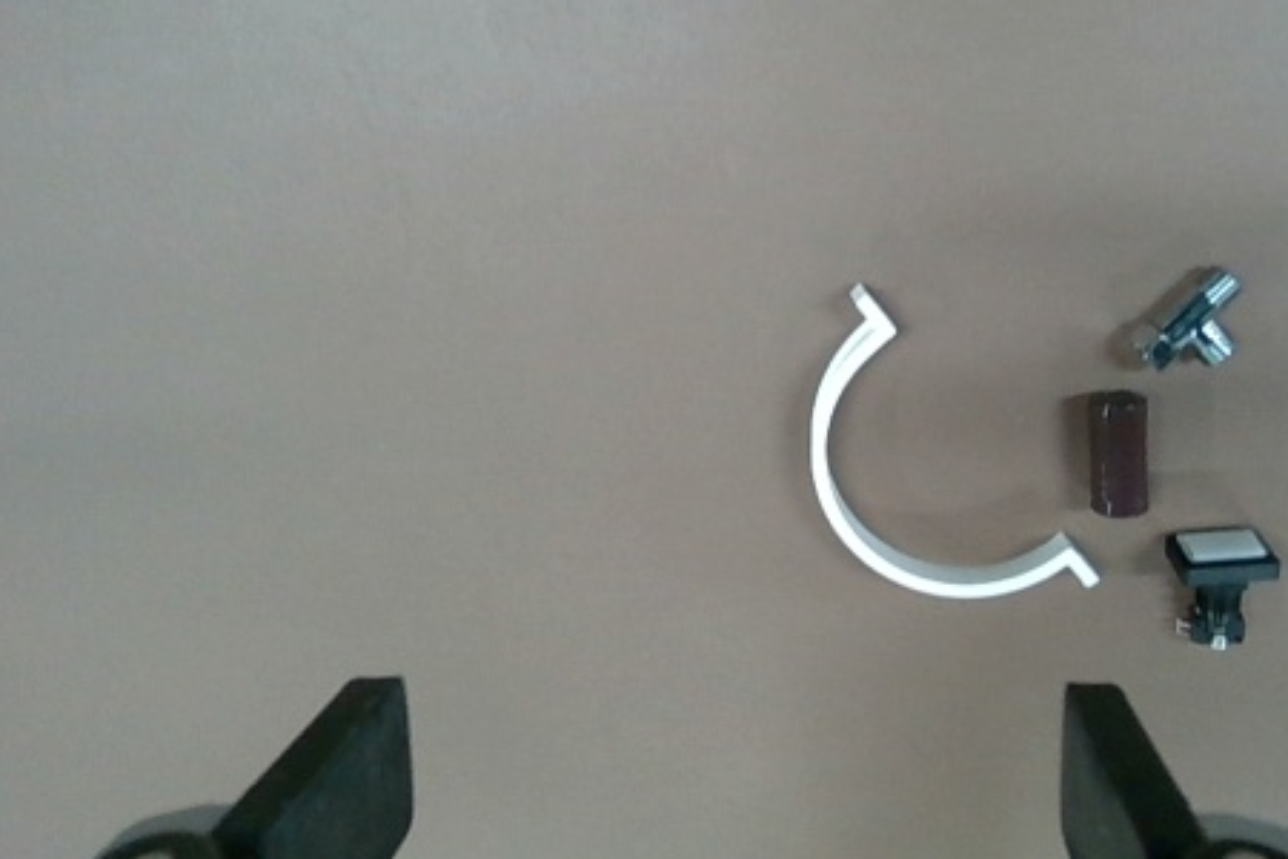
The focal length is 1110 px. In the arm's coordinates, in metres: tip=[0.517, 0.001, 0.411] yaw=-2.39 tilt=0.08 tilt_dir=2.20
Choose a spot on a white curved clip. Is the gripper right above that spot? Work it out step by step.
White curved clip: at (940, 579)
Where the gripper would land: (793, 311)
Offset right in the picture ≈ 0.076 m
Offset up in the picture ≈ -0.146 m
Picture right, in the arm's axes = (cos(yaw), sin(yaw)) = (cos(-2.39), sin(-2.39)) = (-0.731, -0.683)
Picture up, in the arm's axes = (-sin(yaw), cos(yaw)) = (0.683, -0.731)
Move = offset right × picture right + offset up × picture up = 0.076 × (-0.731, -0.683) + (-0.146) × (0.683, -0.731) = (-0.155, 0.055) m
Goal = tip + move = (0.517, 0.001) + (-0.155, 0.055) = (0.362, 0.056) m
Distance to move = √((-0.155)² + 0.055²) = 0.164 m
Lined up (within 0.02 m)? 0.164 ≥ 0.02, so no
